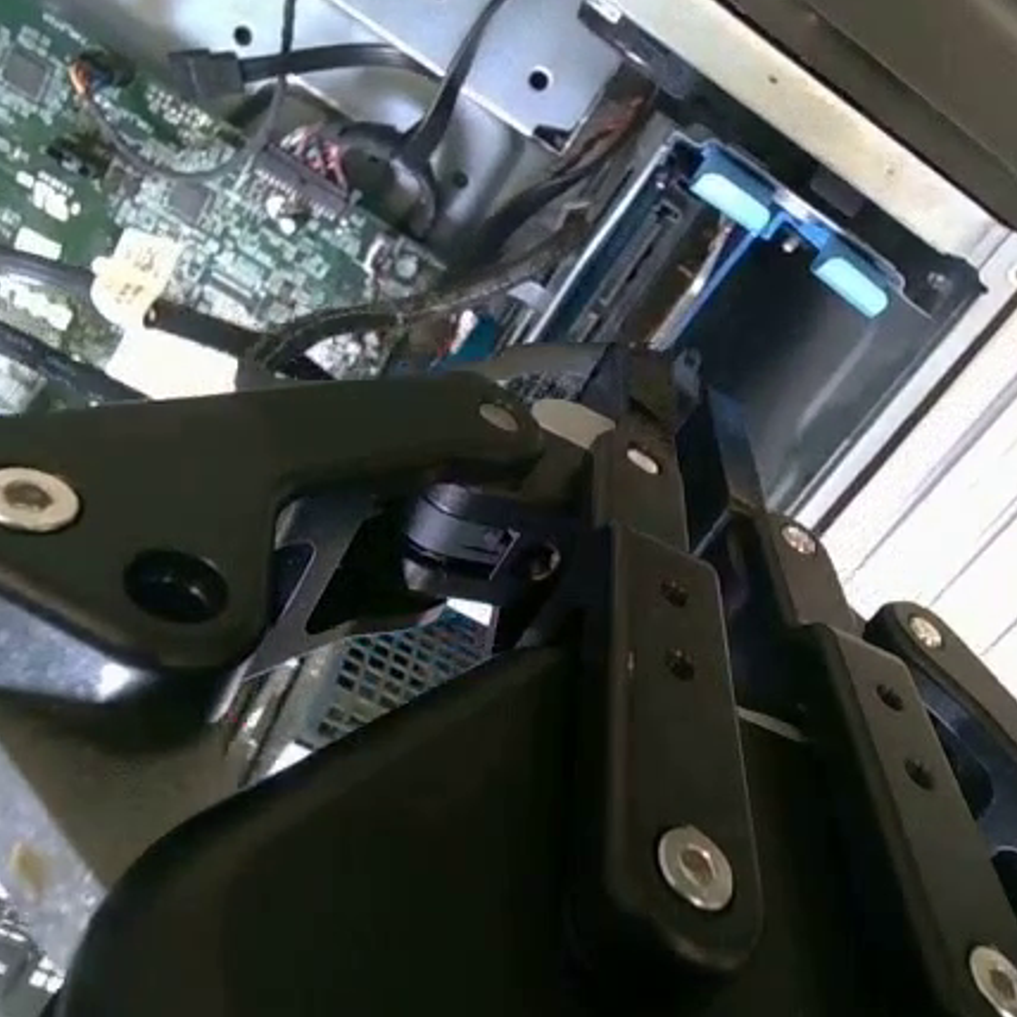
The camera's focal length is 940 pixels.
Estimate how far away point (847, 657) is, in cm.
9.5
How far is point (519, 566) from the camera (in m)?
0.109
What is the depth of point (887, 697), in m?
0.093
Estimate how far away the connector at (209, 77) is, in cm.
26.7
